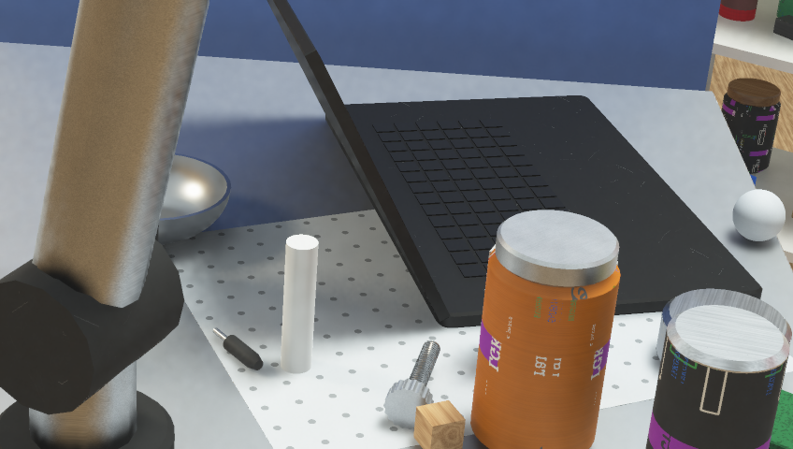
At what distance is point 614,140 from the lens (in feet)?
4.430

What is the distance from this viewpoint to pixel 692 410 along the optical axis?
2.796 ft

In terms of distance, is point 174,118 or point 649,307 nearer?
point 174,118

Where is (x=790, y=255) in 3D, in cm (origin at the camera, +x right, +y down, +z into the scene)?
(51.0, 4.1, 206.6)

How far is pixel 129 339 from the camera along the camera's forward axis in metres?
0.833

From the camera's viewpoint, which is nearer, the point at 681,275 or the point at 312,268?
the point at 312,268

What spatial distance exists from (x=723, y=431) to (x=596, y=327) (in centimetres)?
9.7

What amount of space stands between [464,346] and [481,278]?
0.247 ft

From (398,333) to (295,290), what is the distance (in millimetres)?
108

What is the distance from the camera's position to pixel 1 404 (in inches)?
37.95

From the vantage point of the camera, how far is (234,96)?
4.613 ft

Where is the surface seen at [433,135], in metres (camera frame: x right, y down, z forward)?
(0.031, -0.074, 1.331)

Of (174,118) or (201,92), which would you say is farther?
(201,92)

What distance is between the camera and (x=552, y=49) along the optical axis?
156.5 centimetres

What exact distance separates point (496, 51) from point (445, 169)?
12.71 inches

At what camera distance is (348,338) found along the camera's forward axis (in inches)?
41.73

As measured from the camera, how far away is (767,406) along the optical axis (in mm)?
852

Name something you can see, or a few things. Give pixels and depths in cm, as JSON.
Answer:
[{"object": "jar", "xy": [545, 332], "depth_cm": 89.8}, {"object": "laptop", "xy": [505, 175], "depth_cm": 127.2}]
